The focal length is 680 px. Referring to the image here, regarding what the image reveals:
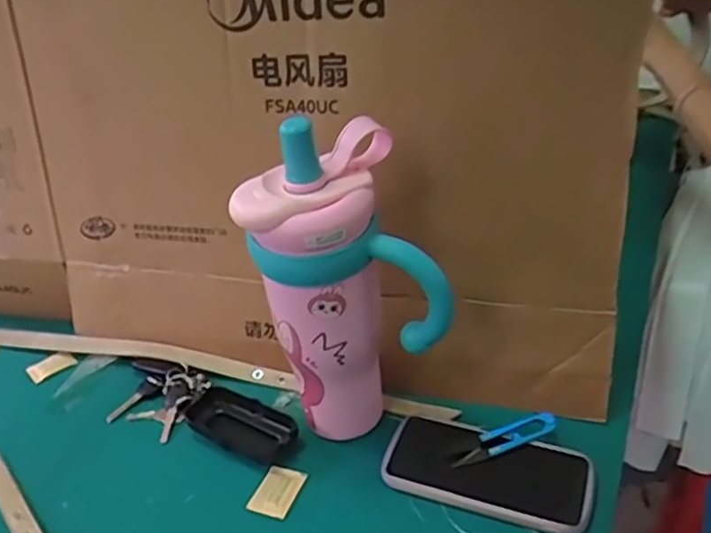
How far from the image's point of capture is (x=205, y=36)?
632 mm

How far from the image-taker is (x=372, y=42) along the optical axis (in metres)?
0.561

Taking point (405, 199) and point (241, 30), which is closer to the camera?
point (241, 30)

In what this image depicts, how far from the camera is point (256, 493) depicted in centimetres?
59.2

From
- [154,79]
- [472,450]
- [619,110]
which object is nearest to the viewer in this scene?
[619,110]

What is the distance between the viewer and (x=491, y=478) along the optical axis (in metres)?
0.575

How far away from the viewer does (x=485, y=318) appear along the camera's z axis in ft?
2.061

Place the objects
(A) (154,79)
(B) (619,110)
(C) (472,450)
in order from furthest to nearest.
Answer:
(A) (154,79) → (C) (472,450) → (B) (619,110)

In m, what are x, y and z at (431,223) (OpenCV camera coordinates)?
(0.077, -0.043, 0.682)

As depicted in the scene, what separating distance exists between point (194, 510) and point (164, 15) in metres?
0.455

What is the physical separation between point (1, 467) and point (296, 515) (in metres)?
0.300

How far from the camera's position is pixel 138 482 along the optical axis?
2.048 ft

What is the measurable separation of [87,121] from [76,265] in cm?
17.1

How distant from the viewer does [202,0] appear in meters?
0.623

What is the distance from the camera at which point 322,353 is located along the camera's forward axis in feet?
1.830

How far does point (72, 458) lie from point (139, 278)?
19.9 centimetres

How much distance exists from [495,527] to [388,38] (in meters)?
0.395

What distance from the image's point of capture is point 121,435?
2.213ft

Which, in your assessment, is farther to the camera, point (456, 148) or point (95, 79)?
point (95, 79)

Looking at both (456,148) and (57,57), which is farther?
(57,57)

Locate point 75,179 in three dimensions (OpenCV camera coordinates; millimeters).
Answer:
(-299, -93, 721)

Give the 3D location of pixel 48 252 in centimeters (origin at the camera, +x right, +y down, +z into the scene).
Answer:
(-35.0, -1.6, 76.9)

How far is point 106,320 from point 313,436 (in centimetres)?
29.9
